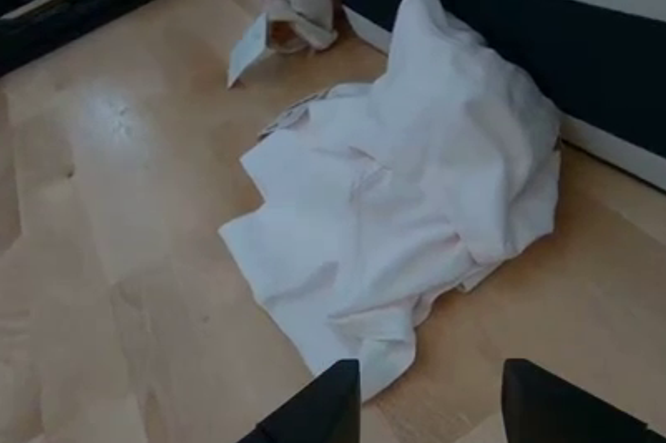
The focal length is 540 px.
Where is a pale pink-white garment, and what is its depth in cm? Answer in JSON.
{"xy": [402, 168], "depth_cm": 21.1}
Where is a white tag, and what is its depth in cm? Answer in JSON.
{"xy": [251, 50], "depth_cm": 37.0}
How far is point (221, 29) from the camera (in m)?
0.45
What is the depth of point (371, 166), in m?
0.22
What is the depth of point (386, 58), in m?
0.35
